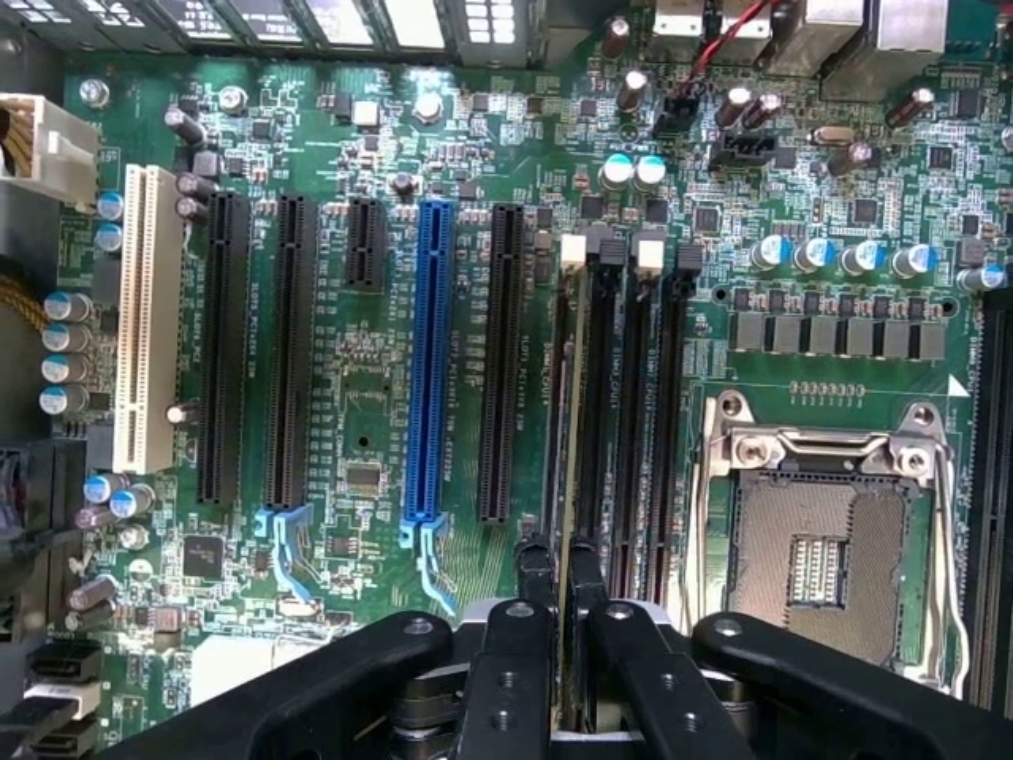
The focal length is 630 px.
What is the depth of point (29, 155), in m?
0.16
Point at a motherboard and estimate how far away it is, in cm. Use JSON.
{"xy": [366, 396], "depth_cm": 18.5}
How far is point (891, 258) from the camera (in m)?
0.18
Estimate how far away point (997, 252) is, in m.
0.18
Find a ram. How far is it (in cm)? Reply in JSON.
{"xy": [565, 414], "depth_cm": 18.2}
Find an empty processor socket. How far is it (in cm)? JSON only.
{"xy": [823, 547], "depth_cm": 18.1}
